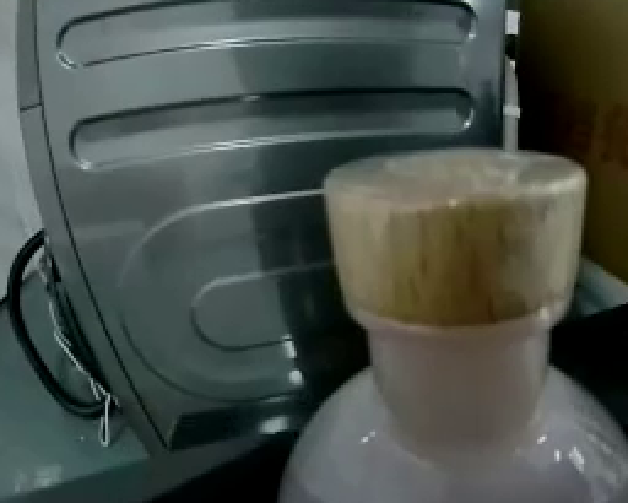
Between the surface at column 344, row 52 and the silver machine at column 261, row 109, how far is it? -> roughly 9.6 cm
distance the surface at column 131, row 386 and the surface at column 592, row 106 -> roughly 73.5 cm
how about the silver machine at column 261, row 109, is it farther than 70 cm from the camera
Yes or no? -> no
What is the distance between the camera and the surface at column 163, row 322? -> roughly 42.4 cm
